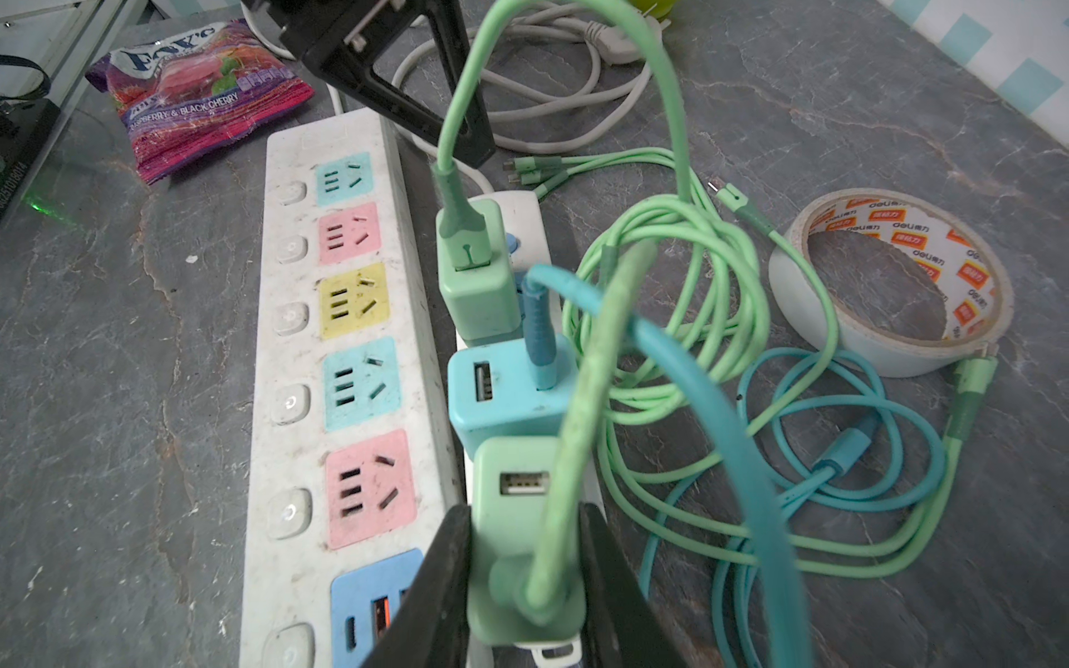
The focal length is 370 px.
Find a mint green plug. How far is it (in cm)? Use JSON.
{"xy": [465, 244], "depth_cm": 13.0}
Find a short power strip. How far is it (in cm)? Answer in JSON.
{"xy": [354, 476], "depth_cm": 15.0}
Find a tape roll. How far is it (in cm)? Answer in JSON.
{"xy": [900, 219], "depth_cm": 20.0}
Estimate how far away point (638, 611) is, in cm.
6.5
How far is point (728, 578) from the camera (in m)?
0.149
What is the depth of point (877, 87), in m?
0.267
